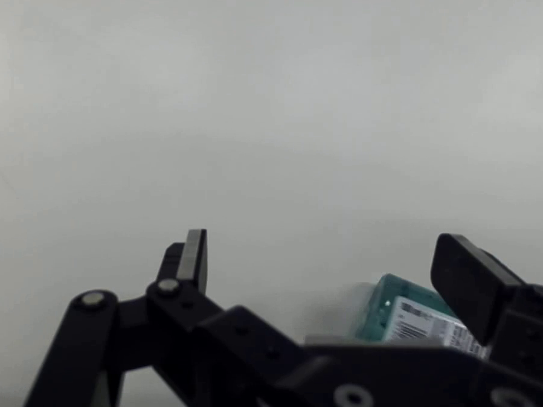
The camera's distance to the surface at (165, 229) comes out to 8.5 in.
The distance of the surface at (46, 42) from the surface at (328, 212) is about 7.3 in.
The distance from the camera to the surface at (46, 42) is 8.9 in.
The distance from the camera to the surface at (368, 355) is 3.6 in.
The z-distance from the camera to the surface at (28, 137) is 8.6 in.
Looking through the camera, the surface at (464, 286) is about 5.9 in away.
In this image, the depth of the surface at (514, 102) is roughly 9.1 in.
